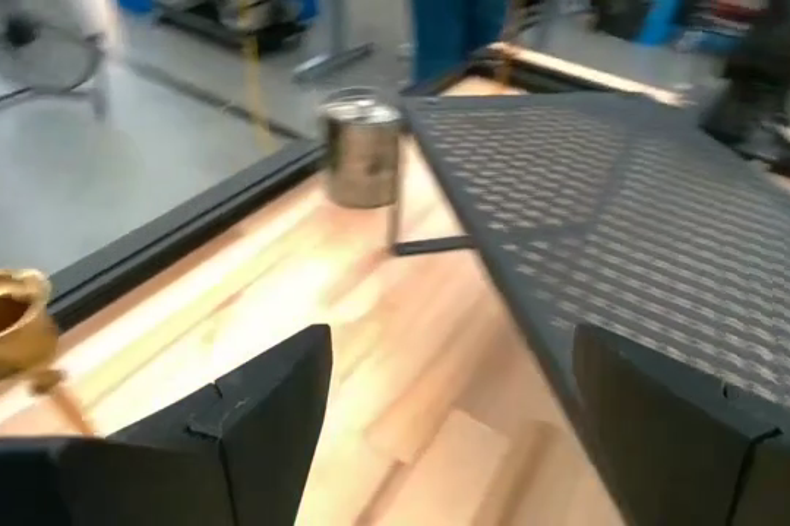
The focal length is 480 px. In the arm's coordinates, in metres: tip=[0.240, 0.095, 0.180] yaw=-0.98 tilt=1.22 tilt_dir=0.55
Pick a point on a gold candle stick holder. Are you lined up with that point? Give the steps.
Gold candle stick holder: pixel (18, 326)
Where the gripper would land if lowered straight down: below the picture
Error right in the picture ≈ -0.128 m
Error up in the picture ≈ 0.027 m
Picture right, in the arm's axes = (cos(yaw), sin(yaw)) = (cos(-0.98), sin(-0.98)) = (0.557, -0.830)
Picture up, in the arm's axes = (-sin(yaw), cos(yaw)) = (0.830, 0.557)
Move = error right · picture right + error up · picture up = -0.128 · (0.557, -0.830) + 0.027 · (0.830, 0.557) = (-0.049, 0.121) m
New position = tip + move = (0.240, 0.095) + (-0.049, 0.121) = (0.191, 0.216) m
Distance to move = √((-0.049)² + 0.121²) = 0.131 m
Lined up (within 0.02 m)? 0.131 ≥ 0.02, so no
